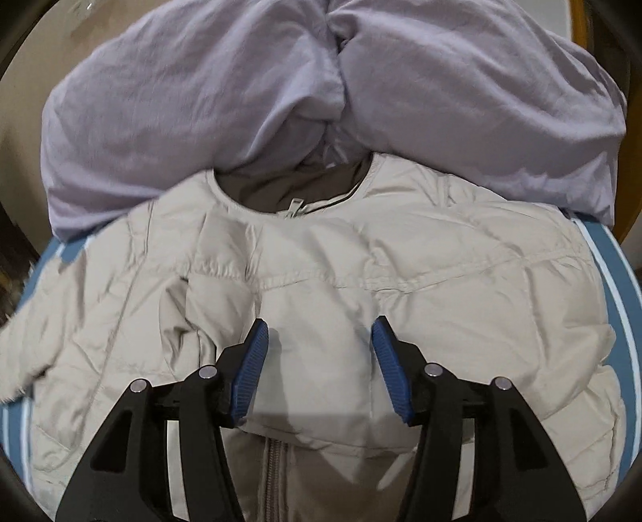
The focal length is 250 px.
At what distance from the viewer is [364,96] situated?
20.3cm

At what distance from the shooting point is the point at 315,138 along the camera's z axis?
260 mm

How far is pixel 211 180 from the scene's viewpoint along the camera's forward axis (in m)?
0.24

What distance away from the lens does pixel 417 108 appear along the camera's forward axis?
0.623ft

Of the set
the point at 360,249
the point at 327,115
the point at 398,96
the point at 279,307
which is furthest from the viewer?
the point at 327,115

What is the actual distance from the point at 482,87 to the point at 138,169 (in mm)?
392

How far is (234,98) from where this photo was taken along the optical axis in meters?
0.20

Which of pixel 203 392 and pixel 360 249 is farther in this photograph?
pixel 360 249

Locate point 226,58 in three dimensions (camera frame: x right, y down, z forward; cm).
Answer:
(-9.6, -20.8, 17.7)

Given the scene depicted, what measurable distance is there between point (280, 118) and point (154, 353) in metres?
0.24

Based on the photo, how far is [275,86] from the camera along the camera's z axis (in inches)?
8.03

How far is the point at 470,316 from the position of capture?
0.396 ft

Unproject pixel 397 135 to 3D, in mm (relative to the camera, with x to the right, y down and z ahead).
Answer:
(78, -127, 219)

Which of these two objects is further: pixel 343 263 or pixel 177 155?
pixel 177 155

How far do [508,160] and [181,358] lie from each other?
13.29 inches

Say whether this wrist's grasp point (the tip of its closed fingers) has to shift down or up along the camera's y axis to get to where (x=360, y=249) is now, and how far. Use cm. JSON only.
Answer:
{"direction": "up", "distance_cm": 4.4}

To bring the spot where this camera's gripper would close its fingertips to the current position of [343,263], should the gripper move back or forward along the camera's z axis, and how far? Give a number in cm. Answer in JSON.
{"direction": "forward", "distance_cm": 2.7}

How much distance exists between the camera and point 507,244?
0.460 ft

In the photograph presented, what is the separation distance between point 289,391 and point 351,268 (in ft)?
0.27

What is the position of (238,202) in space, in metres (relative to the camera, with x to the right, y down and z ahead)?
(-0.078, -0.057, 0.227)

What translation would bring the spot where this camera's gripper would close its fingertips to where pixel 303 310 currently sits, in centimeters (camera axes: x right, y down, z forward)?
(-1.0, -1.0, 0.5)

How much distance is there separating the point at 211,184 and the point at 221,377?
22.1 centimetres

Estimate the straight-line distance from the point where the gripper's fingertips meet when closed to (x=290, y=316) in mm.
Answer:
19

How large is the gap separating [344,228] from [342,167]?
10.6cm

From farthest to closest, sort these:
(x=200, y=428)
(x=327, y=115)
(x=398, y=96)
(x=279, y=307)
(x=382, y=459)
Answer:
1. (x=327, y=115)
2. (x=398, y=96)
3. (x=279, y=307)
4. (x=382, y=459)
5. (x=200, y=428)

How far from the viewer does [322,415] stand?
0.10 m

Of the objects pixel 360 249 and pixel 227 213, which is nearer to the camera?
pixel 360 249
